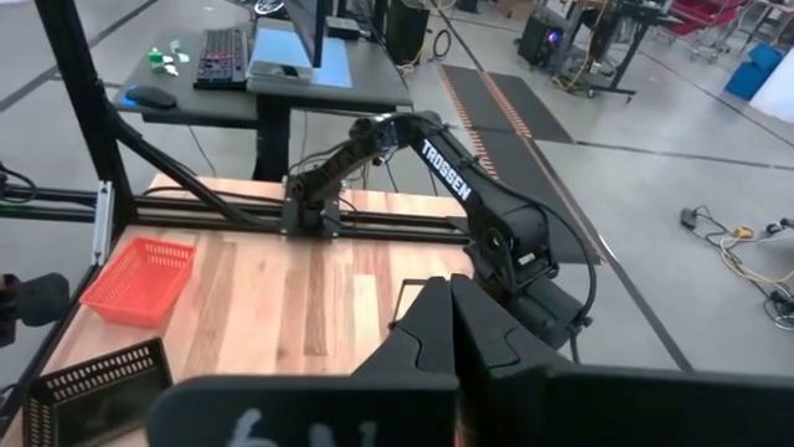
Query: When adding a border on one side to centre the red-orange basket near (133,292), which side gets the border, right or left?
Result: Left.
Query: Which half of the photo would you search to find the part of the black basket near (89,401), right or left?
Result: Left.
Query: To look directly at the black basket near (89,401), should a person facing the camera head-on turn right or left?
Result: Right.
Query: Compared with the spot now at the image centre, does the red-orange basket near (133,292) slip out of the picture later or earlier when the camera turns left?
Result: Later.
